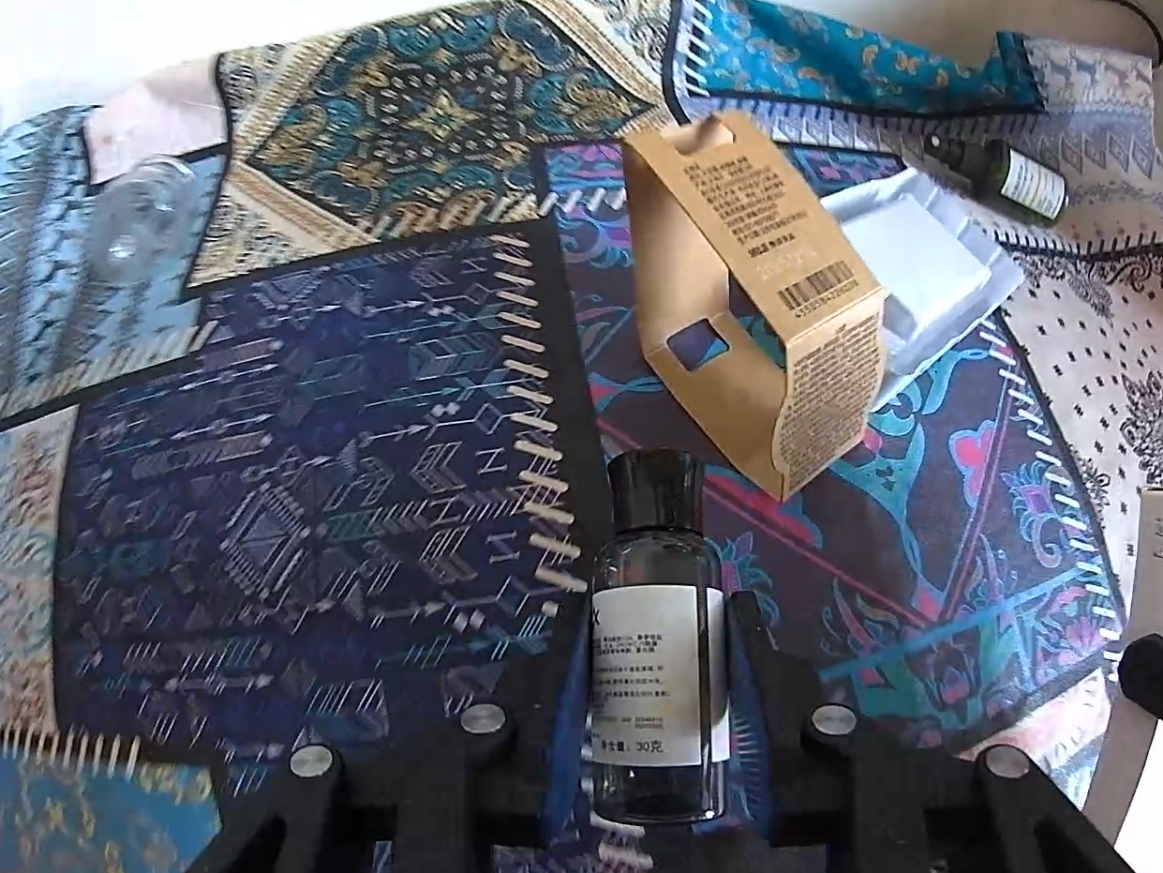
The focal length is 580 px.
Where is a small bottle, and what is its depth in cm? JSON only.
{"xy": [657, 684], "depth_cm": 10.0}
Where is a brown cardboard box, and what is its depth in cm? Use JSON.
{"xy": [719, 206], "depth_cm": 12.8}
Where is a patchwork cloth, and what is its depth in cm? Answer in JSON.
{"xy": [276, 494], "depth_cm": 14.9}
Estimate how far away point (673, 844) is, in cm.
13.0
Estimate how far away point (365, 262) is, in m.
0.188
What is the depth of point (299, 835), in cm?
5.1
